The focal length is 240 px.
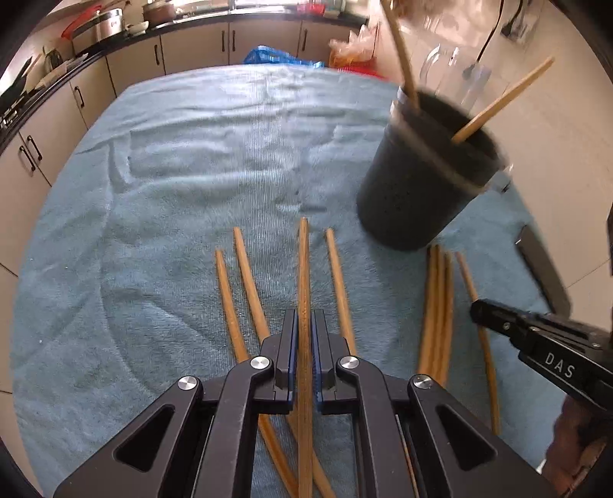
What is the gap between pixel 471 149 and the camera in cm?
8.5

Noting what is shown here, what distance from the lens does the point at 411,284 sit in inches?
6.34

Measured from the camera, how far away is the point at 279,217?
0.170m

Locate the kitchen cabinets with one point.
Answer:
(191, 50)

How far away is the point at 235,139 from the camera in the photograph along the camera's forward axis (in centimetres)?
20.7

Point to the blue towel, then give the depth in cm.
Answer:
[172, 191], 16.7 cm

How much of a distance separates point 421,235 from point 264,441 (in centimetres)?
16.8

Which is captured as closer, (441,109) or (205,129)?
(441,109)

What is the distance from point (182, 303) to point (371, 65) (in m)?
1.242

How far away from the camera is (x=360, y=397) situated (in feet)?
0.191

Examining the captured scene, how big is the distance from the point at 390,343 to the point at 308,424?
0.072m

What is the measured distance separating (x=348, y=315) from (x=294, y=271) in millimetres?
45

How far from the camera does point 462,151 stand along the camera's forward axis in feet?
0.292

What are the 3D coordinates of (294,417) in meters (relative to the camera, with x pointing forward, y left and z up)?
(0.105, 0.006, -0.087)

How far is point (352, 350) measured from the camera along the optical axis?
12.9cm

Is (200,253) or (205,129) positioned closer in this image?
(200,253)

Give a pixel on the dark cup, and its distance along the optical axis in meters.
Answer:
(421,184), 0.118 meters

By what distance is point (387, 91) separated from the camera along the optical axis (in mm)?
343

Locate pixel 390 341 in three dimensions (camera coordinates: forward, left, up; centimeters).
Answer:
(13.8, -5.6, -5.6)
